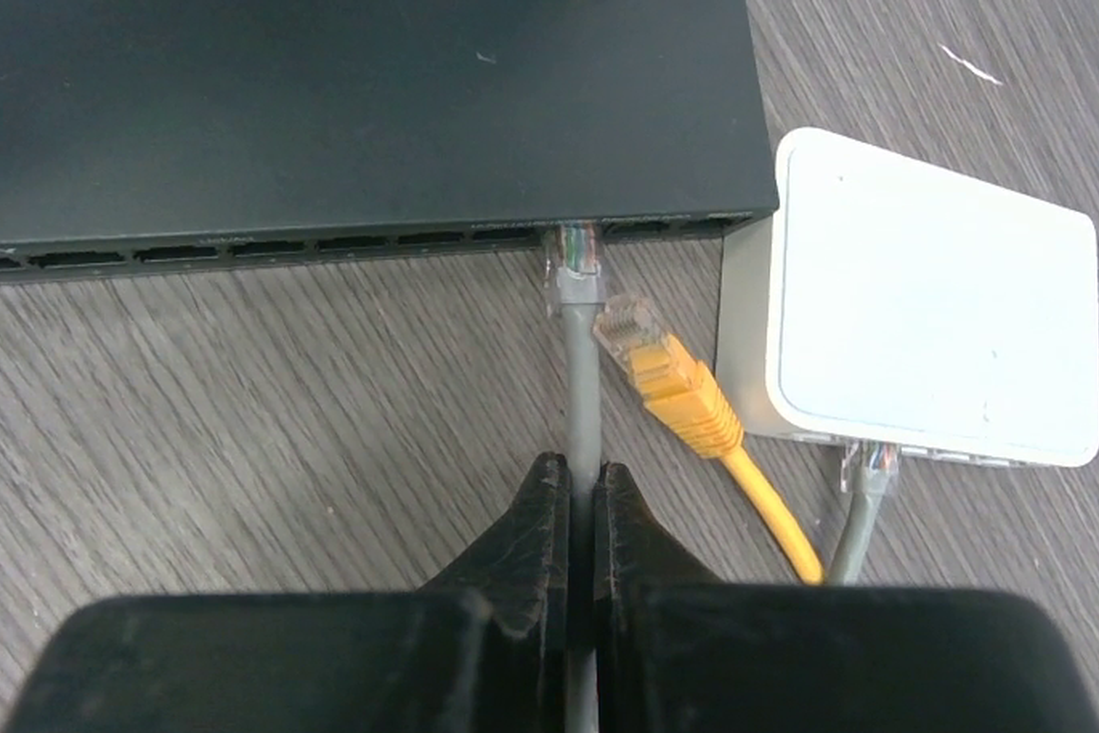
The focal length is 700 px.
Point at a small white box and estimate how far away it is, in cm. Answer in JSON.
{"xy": [939, 307], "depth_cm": 16.3}
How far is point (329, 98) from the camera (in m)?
0.117
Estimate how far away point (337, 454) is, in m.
0.138
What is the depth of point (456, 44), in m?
0.123
